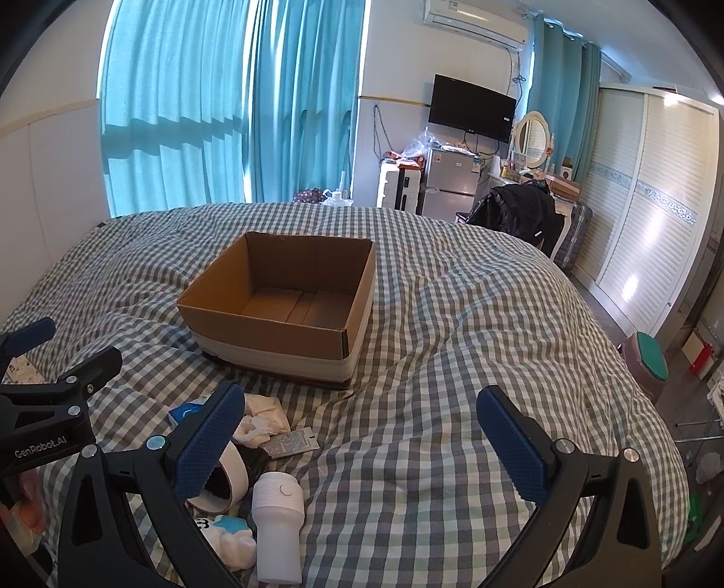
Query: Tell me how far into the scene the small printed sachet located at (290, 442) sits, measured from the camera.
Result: 10.3 in
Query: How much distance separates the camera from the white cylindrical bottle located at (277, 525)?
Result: 6.0 in
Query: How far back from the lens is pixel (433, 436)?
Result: 8.7 in
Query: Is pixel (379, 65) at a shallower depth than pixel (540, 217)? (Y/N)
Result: N
